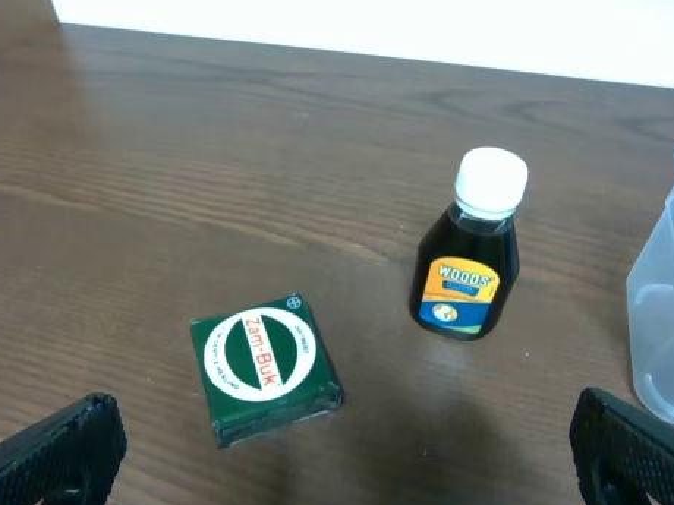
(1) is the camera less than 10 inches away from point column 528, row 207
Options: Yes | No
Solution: No
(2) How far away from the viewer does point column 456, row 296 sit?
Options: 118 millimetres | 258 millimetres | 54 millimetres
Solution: 258 millimetres
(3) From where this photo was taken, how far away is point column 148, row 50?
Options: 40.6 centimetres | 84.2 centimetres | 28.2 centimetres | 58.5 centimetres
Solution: 58.5 centimetres
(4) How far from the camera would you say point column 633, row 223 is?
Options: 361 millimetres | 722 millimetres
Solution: 361 millimetres
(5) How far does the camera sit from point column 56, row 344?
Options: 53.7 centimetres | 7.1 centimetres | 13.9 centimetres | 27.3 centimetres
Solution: 27.3 centimetres
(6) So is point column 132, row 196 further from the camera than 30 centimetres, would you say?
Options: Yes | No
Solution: Yes
